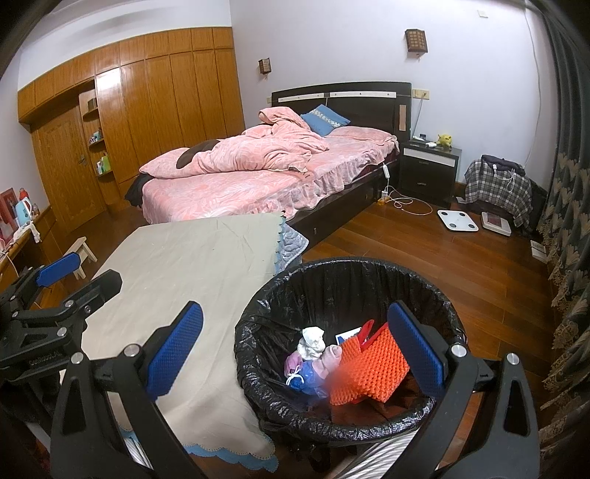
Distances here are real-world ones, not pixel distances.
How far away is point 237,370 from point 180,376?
0.102 metres

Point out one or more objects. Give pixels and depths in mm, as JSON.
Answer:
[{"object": "table", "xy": [192, 258], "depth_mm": 521}, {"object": "black bag", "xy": [343, 273], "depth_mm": 431}, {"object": "small card", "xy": [349, 334], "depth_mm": 411}, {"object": "white crumpled tissue", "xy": [312, 341], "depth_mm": 416}]

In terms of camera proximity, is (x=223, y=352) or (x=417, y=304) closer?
(x=223, y=352)

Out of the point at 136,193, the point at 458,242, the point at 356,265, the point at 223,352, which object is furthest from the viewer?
the point at 136,193

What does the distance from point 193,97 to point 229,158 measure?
8.111ft

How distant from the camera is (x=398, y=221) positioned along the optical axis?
58.42 inches

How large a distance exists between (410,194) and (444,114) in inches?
33.23

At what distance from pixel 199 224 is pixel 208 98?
10.625 ft

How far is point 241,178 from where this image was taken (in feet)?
3.809

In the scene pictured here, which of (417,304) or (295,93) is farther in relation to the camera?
(295,93)

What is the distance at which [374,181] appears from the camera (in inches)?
62.90

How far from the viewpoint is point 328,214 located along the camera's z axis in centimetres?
131.1

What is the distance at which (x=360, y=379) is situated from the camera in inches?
11.19

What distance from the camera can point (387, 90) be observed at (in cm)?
167.1

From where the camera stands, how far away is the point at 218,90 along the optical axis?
286.5 centimetres

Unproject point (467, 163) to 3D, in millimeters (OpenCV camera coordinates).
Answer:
(1529, -699, 1494)

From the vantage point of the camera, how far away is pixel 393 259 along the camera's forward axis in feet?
3.861

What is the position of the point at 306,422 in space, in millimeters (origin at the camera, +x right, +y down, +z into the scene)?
(11, 194, 185)
